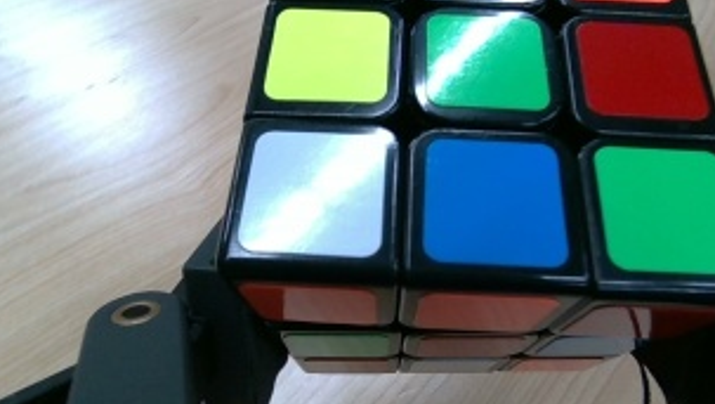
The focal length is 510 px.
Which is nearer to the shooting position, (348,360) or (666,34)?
(666,34)

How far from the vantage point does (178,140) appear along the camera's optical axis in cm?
23.9

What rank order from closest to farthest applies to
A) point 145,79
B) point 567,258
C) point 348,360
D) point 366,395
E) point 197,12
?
1. point 567,258
2. point 348,360
3. point 366,395
4. point 145,79
5. point 197,12

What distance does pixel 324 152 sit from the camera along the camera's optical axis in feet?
0.227

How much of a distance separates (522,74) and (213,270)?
53 millimetres

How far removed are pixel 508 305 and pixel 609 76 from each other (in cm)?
3.7

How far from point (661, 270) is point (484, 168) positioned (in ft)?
0.083

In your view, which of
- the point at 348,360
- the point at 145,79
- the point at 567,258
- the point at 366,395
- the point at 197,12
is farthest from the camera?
the point at 197,12

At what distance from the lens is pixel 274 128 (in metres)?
0.071

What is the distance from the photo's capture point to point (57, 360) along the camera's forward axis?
6.89 inches

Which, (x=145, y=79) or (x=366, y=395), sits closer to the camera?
(x=366, y=395)

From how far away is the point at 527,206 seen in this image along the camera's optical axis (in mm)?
65

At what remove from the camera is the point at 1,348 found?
0.582 ft

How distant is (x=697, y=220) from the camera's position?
63 millimetres

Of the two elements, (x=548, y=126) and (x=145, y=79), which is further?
(x=145, y=79)

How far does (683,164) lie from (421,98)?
0.037m

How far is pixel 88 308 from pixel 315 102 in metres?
0.153

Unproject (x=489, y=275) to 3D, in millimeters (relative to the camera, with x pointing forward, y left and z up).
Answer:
(61, -16, -9)

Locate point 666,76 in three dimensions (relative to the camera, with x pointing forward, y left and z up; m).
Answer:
(0.072, -0.045, 0.018)

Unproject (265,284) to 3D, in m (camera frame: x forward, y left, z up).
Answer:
(0.065, 0.011, -0.010)

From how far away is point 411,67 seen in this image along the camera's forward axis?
75 mm

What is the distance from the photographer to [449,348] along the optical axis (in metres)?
0.087
